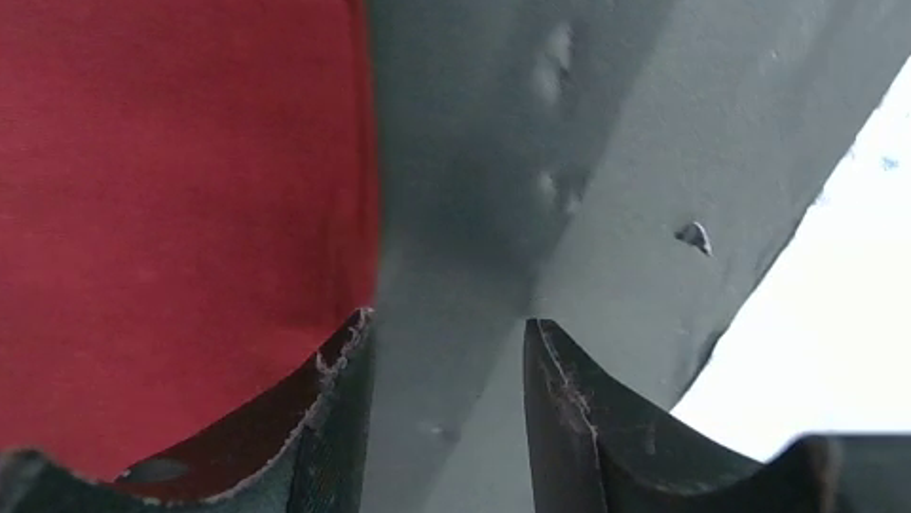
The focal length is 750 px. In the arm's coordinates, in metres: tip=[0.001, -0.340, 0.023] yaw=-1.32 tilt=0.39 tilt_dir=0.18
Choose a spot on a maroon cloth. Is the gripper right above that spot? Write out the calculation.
Maroon cloth: pixel (120, 152)
Spot straight below the gripper: (452, 304)
Error right in the image: about -0.061 m
Error up in the image: about 0.037 m
Image right, in the arm's axes = (cos(yaw), sin(yaw)) = (cos(-1.32), sin(-1.32)) = (0.248, -0.969)
Image up, in the arm's axes = (-sin(yaw), cos(yaw)) = (0.969, 0.248)
Move = error right * image right + error up * image up = -0.061 * (0.248, -0.969) + 0.037 * (0.969, 0.248) = (0.021, 0.068) m
New position = tip + move = (0.001, -0.340) + (0.021, 0.068) = (0.022, -0.272) m
Length of the move = sqrt(0.021^2 + 0.068^2) = 0.071 m
Lined up (within 0.02 m)? 0.071 >= 0.02, so no
